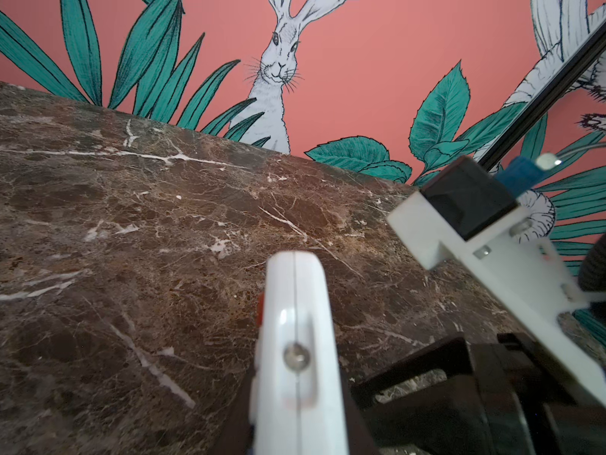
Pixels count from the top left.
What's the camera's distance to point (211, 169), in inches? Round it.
15
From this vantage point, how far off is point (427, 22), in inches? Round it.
19
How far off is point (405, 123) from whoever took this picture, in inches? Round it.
24
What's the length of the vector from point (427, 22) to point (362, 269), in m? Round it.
0.45
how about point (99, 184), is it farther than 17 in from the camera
No
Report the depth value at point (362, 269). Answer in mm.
365
